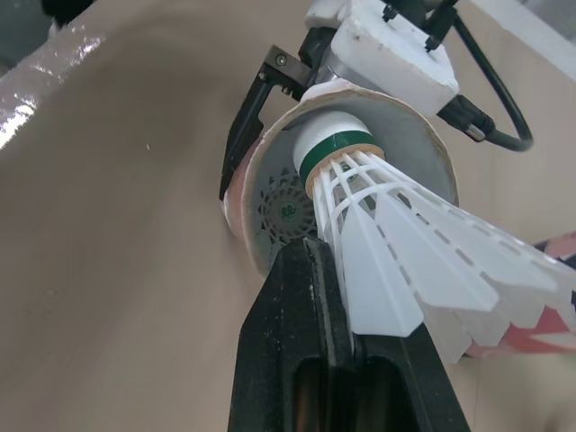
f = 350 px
Question: What's the depth of pixel <11, 101> in this frame? I need it in centimetres. No need to be exact. Number only.
Answer: 21

Question: For this image, determine the depth of pixel <76, 88>. I need it in centimetres. No need to be exact. Number only.
Answer: 23

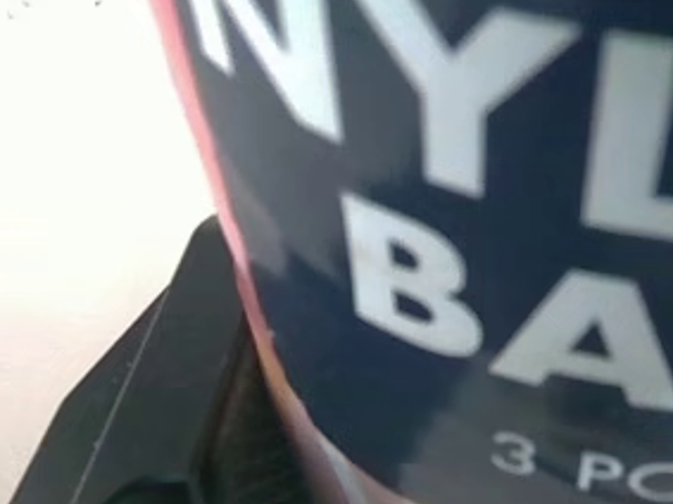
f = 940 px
Question: What's the depth of pixel <22, 153> in this frame? I need it in centimetres. No need to be exact. Number only.
Answer: 14

Question: For this image, determine the depth of pixel <148, 490>. I need it in centimetres. No need to be exact. Number only.
Answer: 6

